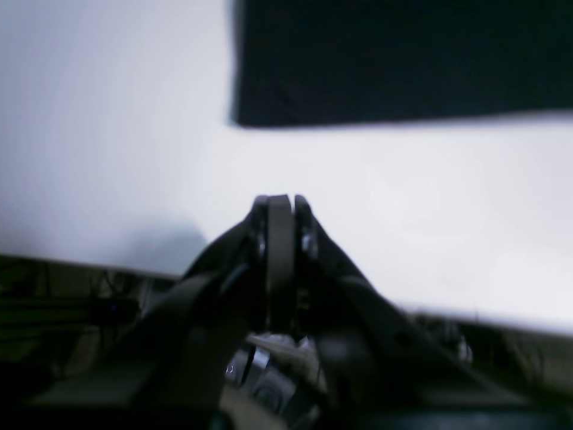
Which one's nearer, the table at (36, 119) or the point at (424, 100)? the point at (424, 100)
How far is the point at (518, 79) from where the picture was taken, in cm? 17.0 cm
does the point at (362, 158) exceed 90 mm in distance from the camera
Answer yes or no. yes
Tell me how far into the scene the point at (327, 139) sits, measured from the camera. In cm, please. 18.2 cm
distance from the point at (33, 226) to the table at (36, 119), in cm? 8.4 cm
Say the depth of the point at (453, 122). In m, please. 0.171 m
